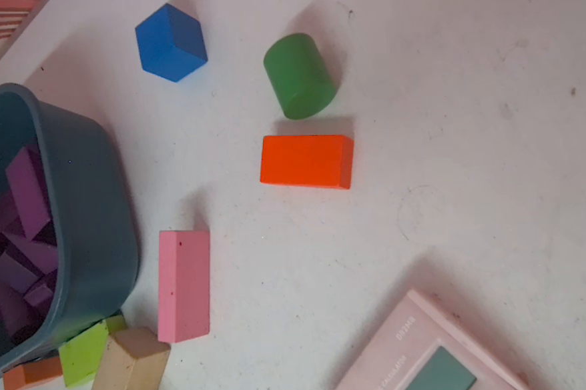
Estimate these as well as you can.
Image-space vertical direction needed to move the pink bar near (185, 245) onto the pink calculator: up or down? down
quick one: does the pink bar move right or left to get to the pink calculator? right
